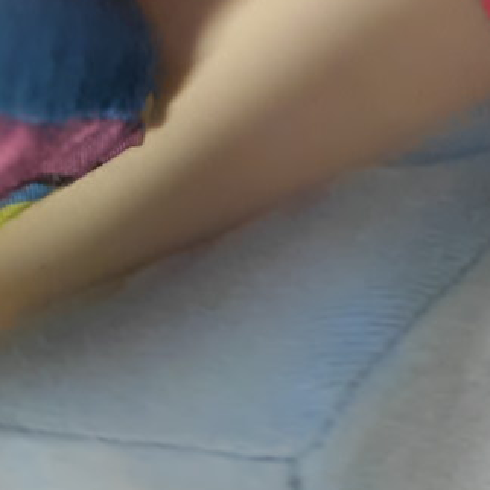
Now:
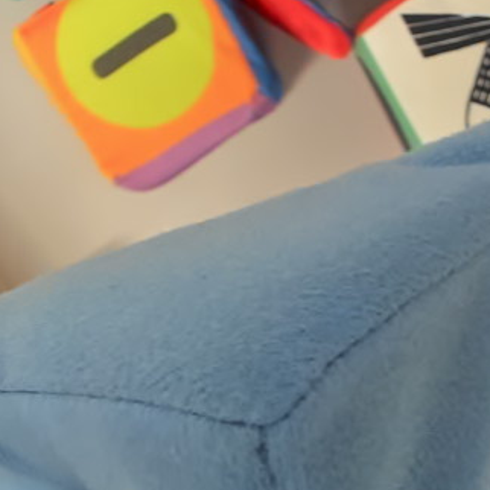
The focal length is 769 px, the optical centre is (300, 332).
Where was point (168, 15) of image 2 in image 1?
out of view
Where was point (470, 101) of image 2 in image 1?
out of view
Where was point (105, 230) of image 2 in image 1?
out of view
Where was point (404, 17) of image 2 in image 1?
out of view
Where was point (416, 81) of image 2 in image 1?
out of view
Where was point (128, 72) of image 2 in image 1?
out of view
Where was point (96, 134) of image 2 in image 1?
out of view
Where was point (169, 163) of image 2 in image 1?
out of view
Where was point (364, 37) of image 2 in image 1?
out of view
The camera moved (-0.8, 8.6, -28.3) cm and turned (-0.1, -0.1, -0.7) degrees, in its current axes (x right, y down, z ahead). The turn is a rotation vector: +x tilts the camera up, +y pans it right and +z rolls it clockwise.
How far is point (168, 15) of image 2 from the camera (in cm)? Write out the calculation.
In image 1: out of view, so can't triangulate
Depth ≈ 31.1 cm
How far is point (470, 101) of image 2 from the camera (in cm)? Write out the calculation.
In image 1: out of view, so can't triangulate
Depth ≈ 31.7 cm
